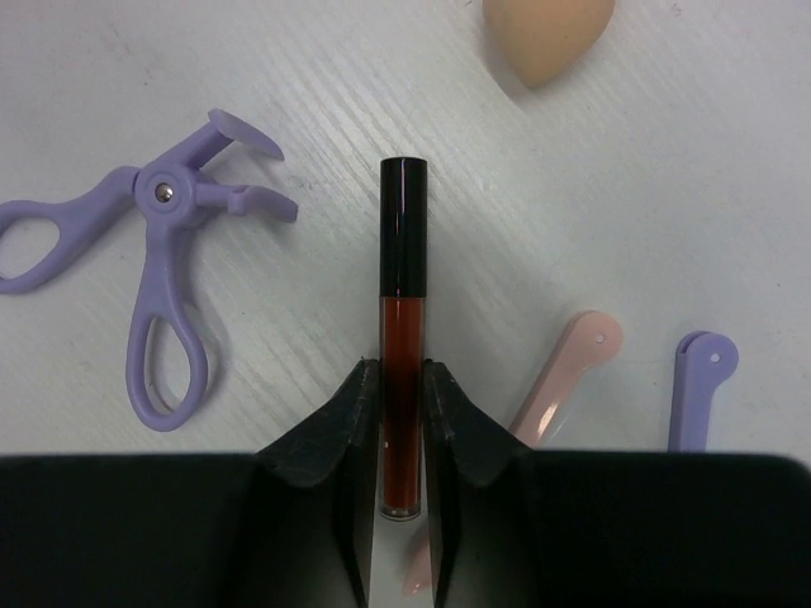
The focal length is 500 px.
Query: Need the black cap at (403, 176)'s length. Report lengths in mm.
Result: 38
